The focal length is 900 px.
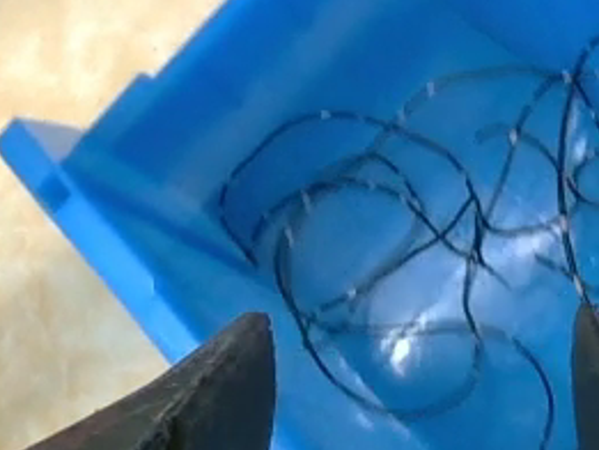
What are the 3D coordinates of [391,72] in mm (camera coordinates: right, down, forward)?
(36, -59, 348)

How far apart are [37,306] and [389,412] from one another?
6.67 inches

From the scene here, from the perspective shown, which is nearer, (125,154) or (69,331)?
(125,154)

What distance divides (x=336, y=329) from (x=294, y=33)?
112 millimetres

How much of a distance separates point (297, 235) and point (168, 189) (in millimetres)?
51

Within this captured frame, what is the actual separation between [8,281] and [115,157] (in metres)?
0.11

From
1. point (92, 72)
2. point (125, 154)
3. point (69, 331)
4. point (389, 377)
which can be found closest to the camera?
point (389, 377)

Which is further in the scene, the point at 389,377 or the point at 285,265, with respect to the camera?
the point at 285,265

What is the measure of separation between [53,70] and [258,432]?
340 millimetres

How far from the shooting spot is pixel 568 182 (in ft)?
0.99

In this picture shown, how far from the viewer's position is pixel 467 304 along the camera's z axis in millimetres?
305

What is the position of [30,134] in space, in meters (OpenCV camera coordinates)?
(-0.075, -0.026, 0.270)

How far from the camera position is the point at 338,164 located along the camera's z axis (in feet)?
1.14

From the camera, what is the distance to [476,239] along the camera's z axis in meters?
0.31

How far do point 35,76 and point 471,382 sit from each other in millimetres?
264

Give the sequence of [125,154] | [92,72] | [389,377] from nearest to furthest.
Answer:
[389,377] → [125,154] → [92,72]

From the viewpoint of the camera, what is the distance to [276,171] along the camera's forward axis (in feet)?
1.17

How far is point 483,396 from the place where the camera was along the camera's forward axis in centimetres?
29.2

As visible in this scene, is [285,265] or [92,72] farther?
[92,72]

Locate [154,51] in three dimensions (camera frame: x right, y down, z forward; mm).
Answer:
(-63, -78, 416)

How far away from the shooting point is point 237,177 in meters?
0.36

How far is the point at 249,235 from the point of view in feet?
1.16

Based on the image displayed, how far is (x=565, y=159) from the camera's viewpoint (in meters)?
0.30
